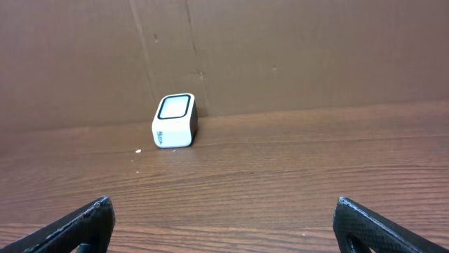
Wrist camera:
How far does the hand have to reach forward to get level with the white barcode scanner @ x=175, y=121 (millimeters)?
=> around 387 mm
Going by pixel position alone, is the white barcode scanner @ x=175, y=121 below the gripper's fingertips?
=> no
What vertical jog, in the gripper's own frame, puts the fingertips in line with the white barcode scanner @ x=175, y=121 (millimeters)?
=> down by 130 mm
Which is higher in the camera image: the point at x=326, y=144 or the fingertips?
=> the point at x=326, y=144
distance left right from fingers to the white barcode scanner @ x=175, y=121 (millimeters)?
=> left by 105 mm
